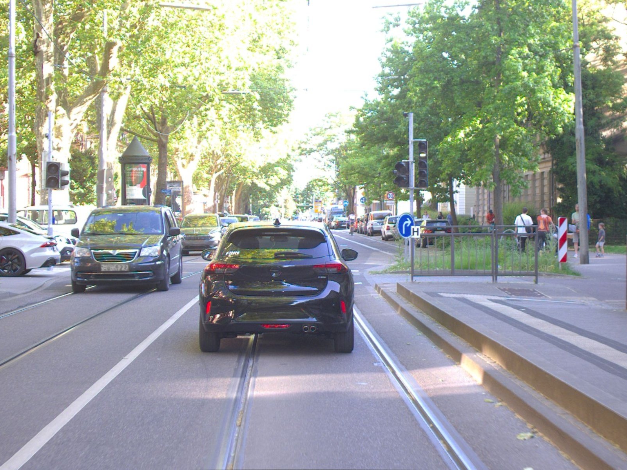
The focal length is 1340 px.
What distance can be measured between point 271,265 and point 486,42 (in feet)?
126

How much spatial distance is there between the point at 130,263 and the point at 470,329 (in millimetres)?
12483

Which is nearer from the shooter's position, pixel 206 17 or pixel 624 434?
pixel 624 434

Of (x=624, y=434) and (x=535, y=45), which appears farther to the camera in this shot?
(x=535, y=45)

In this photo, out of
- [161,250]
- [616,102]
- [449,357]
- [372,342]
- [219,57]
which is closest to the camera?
[449,357]

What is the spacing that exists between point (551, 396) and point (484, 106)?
41.6 m

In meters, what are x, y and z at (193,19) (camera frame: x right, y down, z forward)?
(-3.98, -7.12, 44.50)

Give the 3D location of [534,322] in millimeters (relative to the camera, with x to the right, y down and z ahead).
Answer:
(2462, 966, 14971)

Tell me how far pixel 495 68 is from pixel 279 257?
39.3 m

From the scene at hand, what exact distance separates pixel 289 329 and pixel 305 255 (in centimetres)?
82

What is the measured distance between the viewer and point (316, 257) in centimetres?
1410

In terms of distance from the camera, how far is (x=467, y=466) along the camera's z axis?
834cm

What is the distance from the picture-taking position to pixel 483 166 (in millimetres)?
51693

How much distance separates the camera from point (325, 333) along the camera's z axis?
46.3 feet

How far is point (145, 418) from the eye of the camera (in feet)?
32.7

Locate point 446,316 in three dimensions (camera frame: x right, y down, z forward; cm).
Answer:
(170, 104, 1725)

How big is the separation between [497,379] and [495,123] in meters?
40.8

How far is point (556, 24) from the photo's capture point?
49465 mm

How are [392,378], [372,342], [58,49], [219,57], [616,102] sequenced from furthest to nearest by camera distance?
[616,102]
[58,49]
[219,57]
[372,342]
[392,378]

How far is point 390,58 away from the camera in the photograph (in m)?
64.7

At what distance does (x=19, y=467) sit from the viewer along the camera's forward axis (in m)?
7.97

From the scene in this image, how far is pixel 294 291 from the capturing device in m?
13.8

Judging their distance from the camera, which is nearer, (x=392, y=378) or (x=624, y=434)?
(x=624, y=434)
